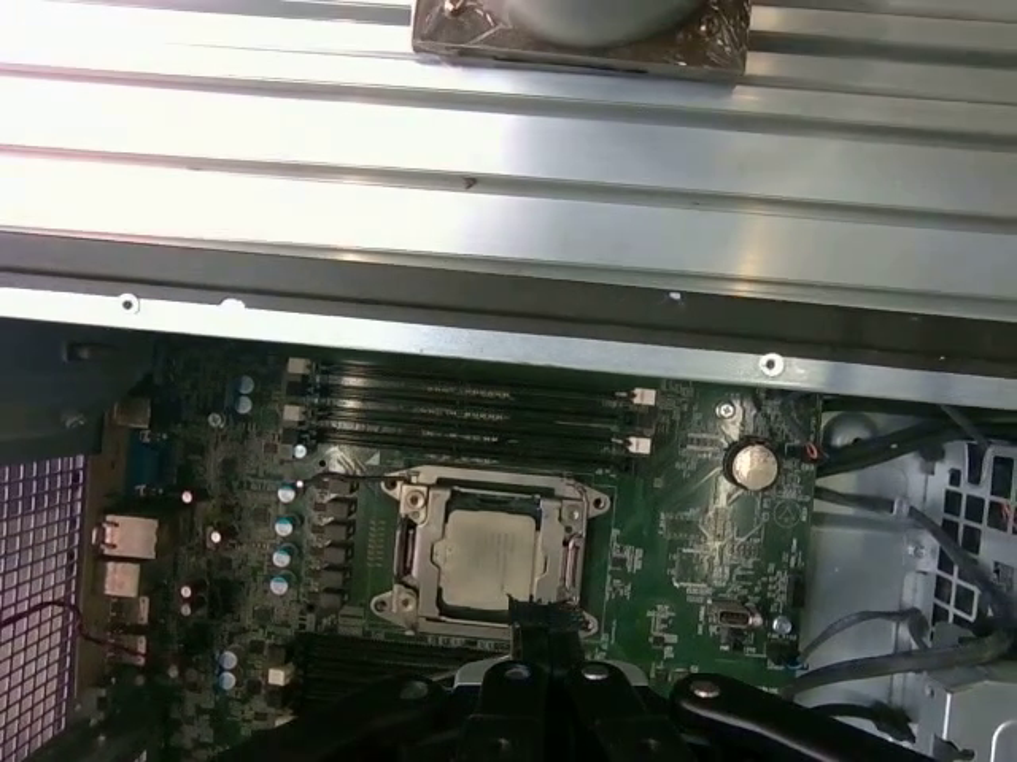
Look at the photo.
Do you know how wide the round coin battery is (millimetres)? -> 25 mm.
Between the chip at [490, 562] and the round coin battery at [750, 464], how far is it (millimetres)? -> 124 mm.
